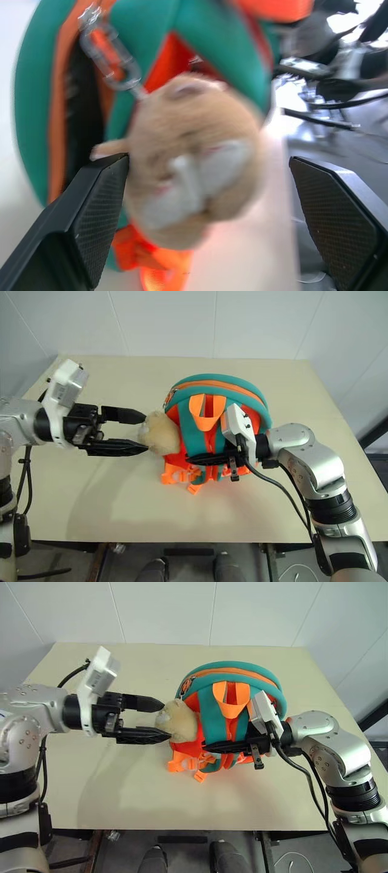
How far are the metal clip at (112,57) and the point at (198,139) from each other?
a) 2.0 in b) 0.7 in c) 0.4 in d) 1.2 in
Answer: a) 2.0 in
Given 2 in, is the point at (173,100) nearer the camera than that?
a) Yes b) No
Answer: b) No
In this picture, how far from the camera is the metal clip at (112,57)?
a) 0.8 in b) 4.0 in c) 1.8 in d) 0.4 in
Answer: b) 4.0 in
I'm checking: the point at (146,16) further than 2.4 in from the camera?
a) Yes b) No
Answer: a) Yes
